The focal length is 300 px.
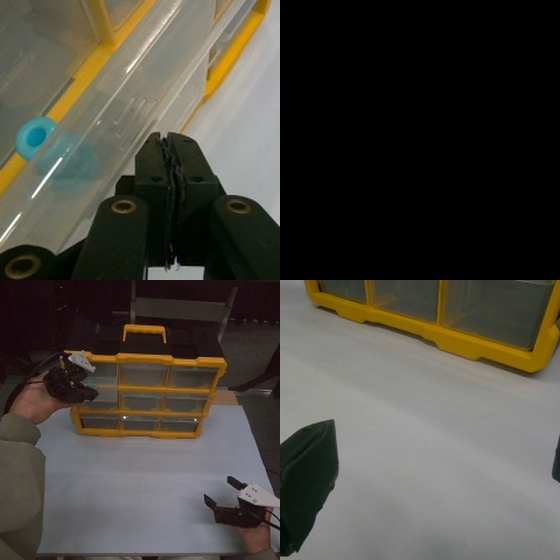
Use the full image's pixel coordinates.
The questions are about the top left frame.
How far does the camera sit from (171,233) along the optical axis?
85 mm

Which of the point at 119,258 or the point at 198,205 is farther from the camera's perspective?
the point at 198,205

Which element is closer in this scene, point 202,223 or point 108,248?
point 108,248

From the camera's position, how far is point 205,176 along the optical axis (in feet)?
0.278

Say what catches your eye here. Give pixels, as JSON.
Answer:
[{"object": "small blue ring", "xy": [34, 134]}]

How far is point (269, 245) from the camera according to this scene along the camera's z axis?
2.39 inches

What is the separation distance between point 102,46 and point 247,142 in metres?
0.249

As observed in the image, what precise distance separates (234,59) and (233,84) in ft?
0.102

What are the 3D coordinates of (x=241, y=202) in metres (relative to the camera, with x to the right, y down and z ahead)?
(0.026, 0.016, 0.077)

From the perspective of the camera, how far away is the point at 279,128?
360mm

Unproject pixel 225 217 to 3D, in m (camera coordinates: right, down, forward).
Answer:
(0.020, 0.018, 0.070)

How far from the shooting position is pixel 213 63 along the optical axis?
1.162 ft

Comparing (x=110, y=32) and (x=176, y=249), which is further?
(x=110, y=32)

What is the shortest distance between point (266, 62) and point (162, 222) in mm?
373

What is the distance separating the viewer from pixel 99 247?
0.200 ft

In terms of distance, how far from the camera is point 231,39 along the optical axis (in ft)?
1.220

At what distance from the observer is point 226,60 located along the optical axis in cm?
37.7
